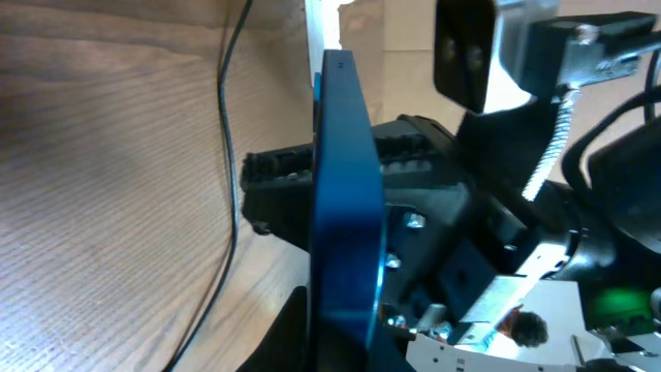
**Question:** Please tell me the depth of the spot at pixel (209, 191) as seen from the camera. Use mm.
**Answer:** 285 millimetres

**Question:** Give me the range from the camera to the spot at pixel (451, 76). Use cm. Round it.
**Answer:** 14 centimetres

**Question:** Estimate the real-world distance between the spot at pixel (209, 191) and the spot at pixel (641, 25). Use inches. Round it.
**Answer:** 11 inches

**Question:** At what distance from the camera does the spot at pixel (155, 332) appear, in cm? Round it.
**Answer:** 25 centimetres

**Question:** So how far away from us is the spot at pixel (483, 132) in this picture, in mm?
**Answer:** 149 millimetres

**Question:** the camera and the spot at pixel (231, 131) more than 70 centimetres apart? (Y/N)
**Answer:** N

